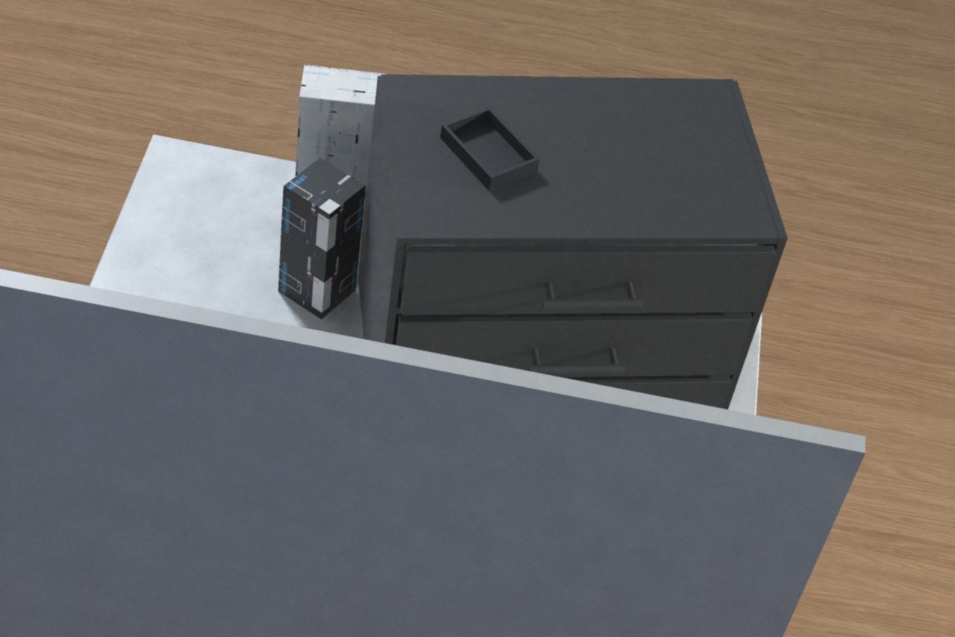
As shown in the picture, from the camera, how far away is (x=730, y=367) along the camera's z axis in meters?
2.157

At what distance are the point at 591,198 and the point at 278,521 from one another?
50.9 cm

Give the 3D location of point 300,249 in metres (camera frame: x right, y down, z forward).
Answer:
(-0.224, -0.087, 2.256)

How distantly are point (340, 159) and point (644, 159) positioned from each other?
46.0 centimetres

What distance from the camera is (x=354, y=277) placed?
2.332 m

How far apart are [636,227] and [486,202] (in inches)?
6.71

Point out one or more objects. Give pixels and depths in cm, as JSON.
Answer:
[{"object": "box", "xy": [320, 237], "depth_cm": 221.5}]

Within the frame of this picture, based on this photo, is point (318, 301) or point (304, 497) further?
point (318, 301)

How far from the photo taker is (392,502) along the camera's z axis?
180.7 centimetres

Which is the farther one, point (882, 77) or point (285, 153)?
point (882, 77)

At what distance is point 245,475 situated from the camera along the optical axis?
1.812 m

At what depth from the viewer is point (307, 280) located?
2.285 meters

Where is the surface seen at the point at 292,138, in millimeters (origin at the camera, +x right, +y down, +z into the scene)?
(-381, -370, 3663)

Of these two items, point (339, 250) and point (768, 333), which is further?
point (768, 333)

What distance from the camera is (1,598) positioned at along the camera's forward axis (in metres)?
2.056

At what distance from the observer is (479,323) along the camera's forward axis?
2044 millimetres

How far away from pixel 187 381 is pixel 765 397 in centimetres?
181.7

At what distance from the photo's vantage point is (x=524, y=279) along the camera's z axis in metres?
1.997
